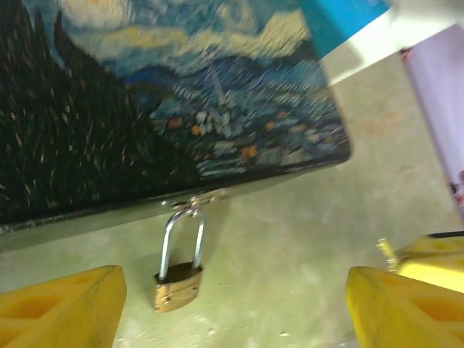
Left of the end effector or right of it, where's the brass padlock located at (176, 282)?
Answer: Left
How much further along its pointing direction must the tool tip go to reach the level of the brass padlock (millimeters)?
Answer: 43 mm
Using the camera on my hand, how far up or down is the brass padlock from where I point (millimeters)?
Answer: Down: 62 mm
